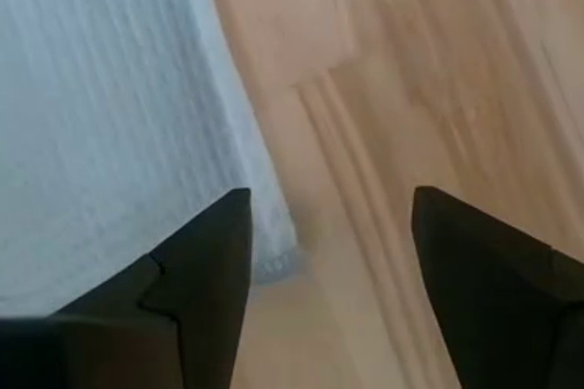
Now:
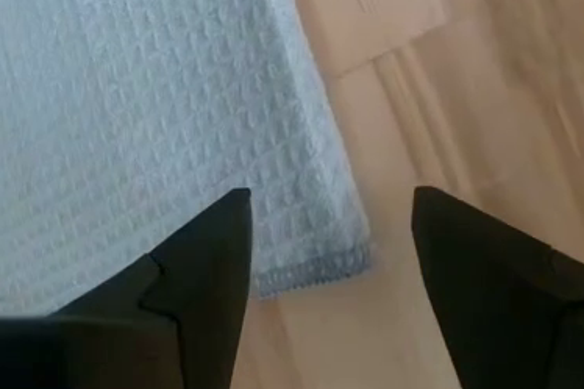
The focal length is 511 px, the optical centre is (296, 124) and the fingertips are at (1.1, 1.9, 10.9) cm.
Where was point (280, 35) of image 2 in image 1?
[211, 68]
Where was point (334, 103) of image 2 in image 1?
[263, 128]
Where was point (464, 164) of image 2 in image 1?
[378, 180]
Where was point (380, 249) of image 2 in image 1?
[309, 255]
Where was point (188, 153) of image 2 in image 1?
[131, 175]
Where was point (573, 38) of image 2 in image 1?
[461, 70]
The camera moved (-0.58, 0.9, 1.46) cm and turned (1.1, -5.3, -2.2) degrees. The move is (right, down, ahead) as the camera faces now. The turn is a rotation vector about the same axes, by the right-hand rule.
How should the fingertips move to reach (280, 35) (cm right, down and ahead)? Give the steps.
Same point in image 1: (211, 68)
Lens distortion: small
Corrected for the turn = (211, 68) rotated by (-1.1, 5.3, 2.2) degrees = (261, 76)
Disparity in y = 76 - 35 = 41 px
Pixels from centre = 76 - 124 = -48 px
Depth = (focal length × move down - pixels from centre × move ahead) / disparity = (511 × 0.9 - (-48) × 1.46) / 41 = (459.9 - (-70.08)) / 41 = 529.98 / 41 = 12.9 cm
Right of the camera = (x - centre x) × depth / focal length = (280 - 296) × 12.9 / 511 = -0.4 cm
Down from the camera = (y - centre y) × depth / focal length = (35 - 124) × 12.9 / 511 = -2.2 cm
Offset = (right, down, depth) - fingertips = (-0.4, -2.2, 12.9) - (1.1, 1.9, 10.9) = (-1.5, -4.1, 2.0) cm
Between the fingers? no
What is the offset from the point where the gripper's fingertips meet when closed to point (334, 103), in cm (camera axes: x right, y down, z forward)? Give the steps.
Same point in image 1: (263, 128)
Lens distortion: small
Corrected for the turn = (263, 128) rotated by (-1.1, 5.3, 2.2) degrees = (310, 137)
Disparity in y = 137 - 103 = 34 px
Pixels from centre = 137 - 124 = 13 px
Depth = (focal length × move down - pixels from centre × move ahead) / disparity = (511 × 0.9 - 13 × 1.46) / 34 = (459.9 - 18.98) / 34 = 440.92 / 34 = 13.0 cm
Right of the camera = (x - centre x) × depth / focal length = (334 - 296) × 13.0 / 511 = 1.0 cm
Down from the camera = (y - centre y) × depth / focal length = (103 - 124) × 13.0 / 511 = -0.5 cm
Offset = (right, down, depth) - fingertips = (1.0, -0.5, 13.0) - (1.1, 1.9, 10.9) = (-0.1, -2.4, 2.1) cm
Between the fingers? no
